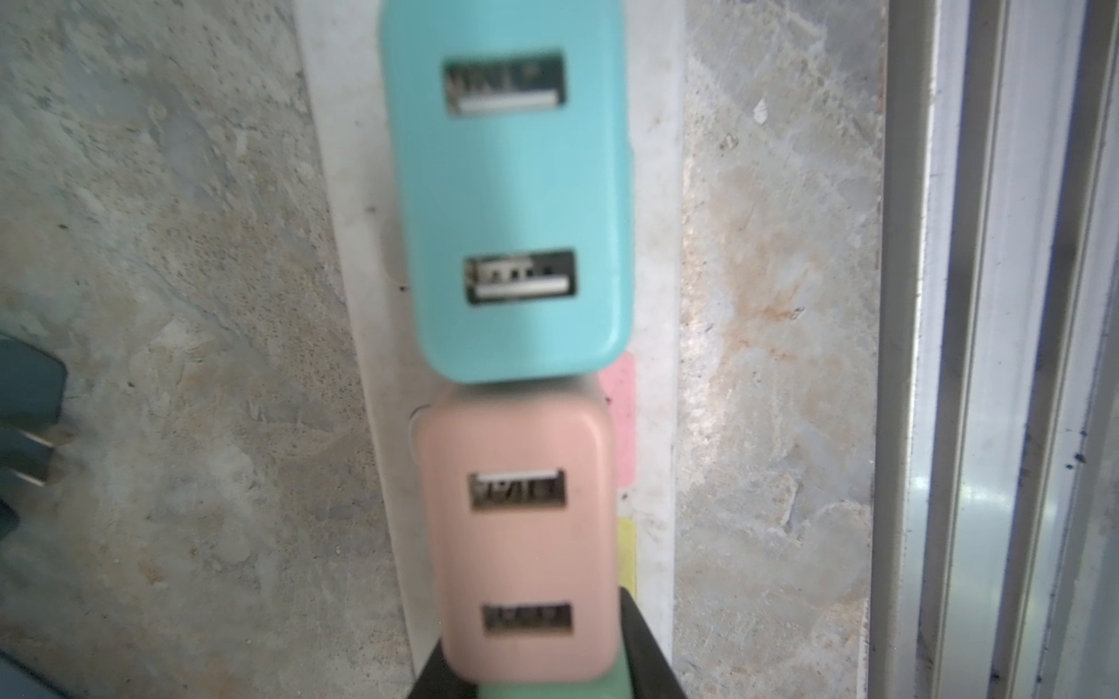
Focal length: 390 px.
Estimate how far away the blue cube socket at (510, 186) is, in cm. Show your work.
Physical span ~ 2.5 cm
Edges: (399, 193), (631, 179)
Span in the image = sqrt((631 - 399)**2 + (193 - 179)**2) = 232 px
Distance from the camera = focal length * physical span / span in the image = 390 * 2.5 / 232 = 4.2 cm
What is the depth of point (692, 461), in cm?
13.4
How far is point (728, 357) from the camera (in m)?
0.125
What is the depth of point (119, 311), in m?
0.118
